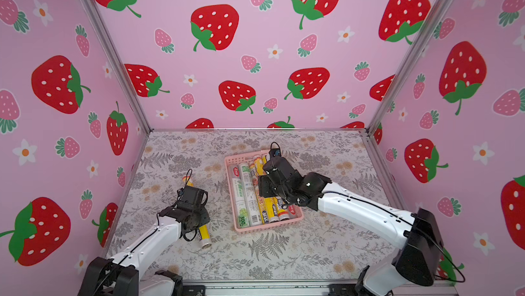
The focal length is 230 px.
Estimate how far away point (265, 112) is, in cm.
119.0
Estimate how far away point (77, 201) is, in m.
0.768
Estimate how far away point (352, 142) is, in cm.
119.0
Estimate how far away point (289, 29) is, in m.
0.886
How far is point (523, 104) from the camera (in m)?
0.569
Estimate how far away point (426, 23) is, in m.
0.855
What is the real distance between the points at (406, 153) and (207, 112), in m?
0.926
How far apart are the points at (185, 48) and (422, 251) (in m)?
0.971
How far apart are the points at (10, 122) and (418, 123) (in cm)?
128.6
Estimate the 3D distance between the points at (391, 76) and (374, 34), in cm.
23.4
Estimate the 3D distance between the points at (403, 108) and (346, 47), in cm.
37.7
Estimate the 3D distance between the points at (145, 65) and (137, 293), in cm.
87.3
